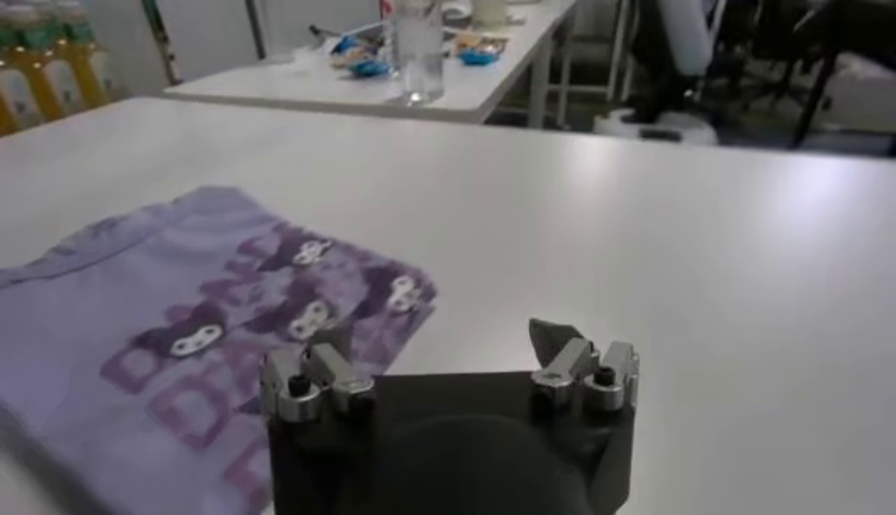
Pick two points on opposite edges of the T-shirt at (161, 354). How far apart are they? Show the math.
True size ≈ 23.8 cm
Opposite edges: (56, 473), (281, 220)
Size in the image = √((281 − 56)² + (473 − 220)²) = 339 px
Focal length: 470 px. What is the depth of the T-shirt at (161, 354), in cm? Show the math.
Distance from the camera = focal length × true size / size in the image = 470 × 23.8 / 339 = 33.0 cm
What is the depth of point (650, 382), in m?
0.259
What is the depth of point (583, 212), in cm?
42.4
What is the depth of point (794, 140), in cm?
270.3
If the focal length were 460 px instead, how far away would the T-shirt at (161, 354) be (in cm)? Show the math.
Distance from the camera = focal length × true size / size in the image = 460 × 23.8 / 339 = 32.3 cm
